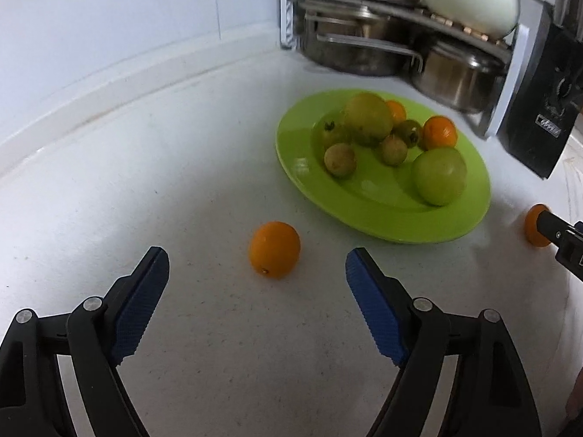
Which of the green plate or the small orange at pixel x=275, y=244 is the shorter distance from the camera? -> small orange
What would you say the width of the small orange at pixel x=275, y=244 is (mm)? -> 30
